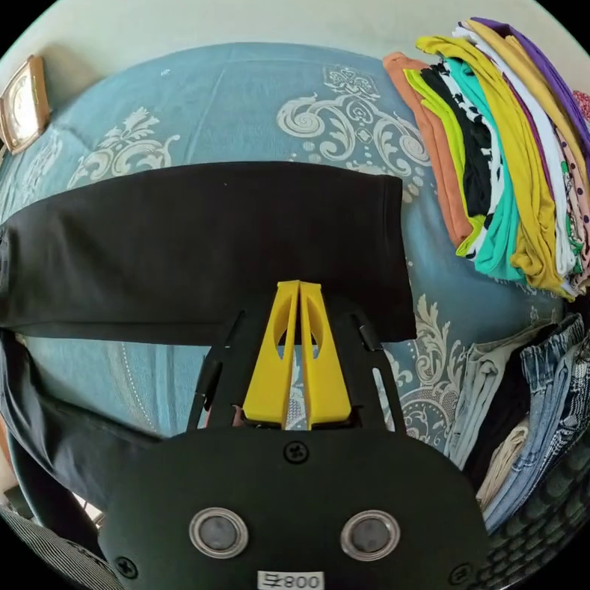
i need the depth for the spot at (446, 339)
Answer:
7.0 in
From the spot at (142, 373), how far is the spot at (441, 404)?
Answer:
11.9 in
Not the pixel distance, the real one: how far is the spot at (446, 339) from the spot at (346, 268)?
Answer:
5.1 in
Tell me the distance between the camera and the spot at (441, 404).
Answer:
6.7 in
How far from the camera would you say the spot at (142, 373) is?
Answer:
6.3 in
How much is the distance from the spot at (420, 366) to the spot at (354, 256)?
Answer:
4.8 in
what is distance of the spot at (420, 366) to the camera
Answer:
6.8 in
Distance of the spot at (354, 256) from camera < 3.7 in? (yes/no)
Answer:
no
